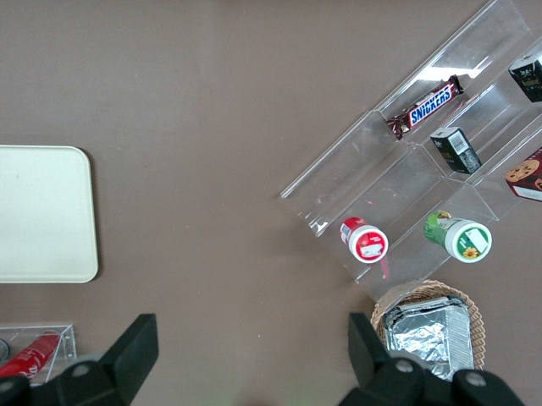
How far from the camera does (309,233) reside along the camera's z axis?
635mm

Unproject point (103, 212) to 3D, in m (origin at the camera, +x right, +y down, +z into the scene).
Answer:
(-0.319, 0.023, 0.625)

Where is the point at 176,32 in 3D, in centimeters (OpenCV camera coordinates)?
(-16.9, -28.6, 57.3)

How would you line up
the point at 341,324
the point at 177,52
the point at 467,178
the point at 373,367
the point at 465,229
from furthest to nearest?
the point at 341,324
the point at 177,52
the point at 467,178
the point at 465,229
the point at 373,367

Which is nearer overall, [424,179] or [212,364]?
[424,179]

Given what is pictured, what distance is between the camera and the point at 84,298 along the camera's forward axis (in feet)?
2.153

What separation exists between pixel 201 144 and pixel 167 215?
0.484 feet

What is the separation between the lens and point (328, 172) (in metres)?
0.615

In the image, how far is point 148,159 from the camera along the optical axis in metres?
0.610

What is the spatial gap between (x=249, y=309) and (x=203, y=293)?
9.4 centimetres

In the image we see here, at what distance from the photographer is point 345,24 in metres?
0.577

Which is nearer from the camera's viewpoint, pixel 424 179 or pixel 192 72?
pixel 192 72

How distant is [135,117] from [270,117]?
24.0cm

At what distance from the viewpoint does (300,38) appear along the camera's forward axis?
22.75 inches

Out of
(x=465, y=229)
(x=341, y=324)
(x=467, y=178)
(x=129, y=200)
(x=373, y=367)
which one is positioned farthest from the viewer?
(x=341, y=324)

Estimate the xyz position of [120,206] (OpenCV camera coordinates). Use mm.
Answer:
(-288, 12, 624)

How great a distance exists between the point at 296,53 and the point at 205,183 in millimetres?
281

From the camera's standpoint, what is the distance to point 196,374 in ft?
2.233

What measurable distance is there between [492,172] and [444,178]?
7.4cm

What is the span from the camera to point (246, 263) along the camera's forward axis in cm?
64.3

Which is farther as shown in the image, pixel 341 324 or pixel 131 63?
pixel 341 324

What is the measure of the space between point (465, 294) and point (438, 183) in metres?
0.217

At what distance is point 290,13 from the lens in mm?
571
